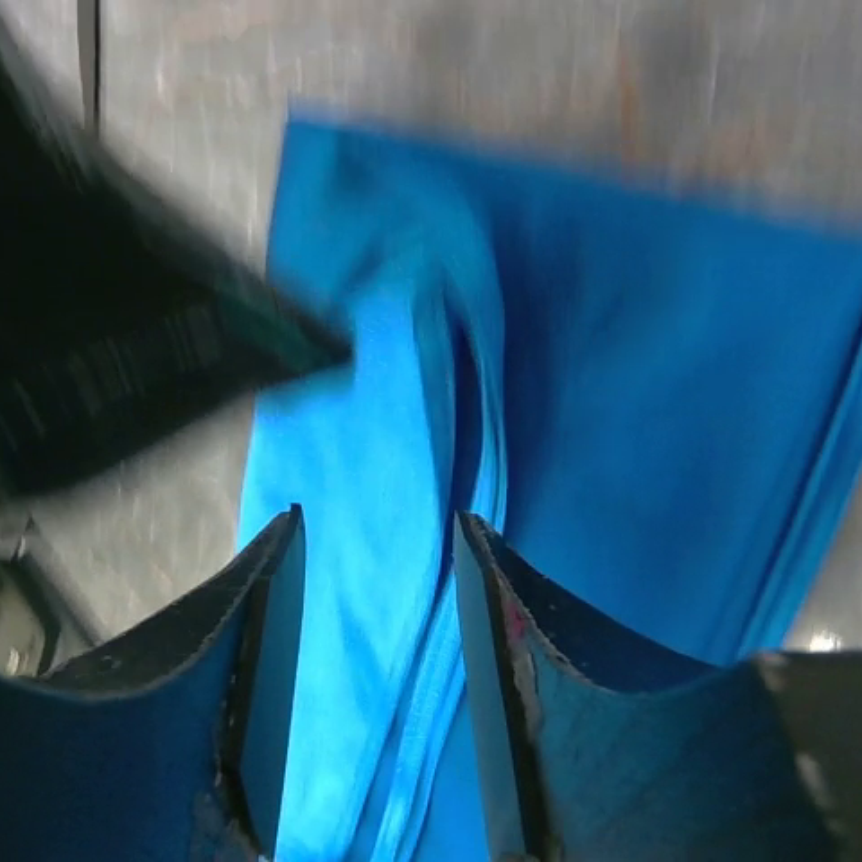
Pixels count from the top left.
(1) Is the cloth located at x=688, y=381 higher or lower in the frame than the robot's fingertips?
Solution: higher
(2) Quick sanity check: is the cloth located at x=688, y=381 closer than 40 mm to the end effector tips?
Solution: nope
